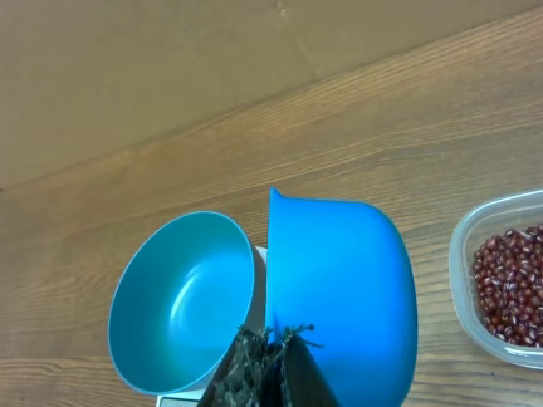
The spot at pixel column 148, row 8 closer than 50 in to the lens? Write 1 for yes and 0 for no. 1
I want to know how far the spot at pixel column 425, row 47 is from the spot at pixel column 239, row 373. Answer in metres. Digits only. 0.527
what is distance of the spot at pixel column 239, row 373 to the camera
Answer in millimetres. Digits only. 70
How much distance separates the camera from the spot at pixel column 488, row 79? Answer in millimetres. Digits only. 434
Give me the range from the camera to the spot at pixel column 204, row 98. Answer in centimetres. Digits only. 63.1
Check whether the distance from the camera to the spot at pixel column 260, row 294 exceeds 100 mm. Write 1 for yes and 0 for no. 1
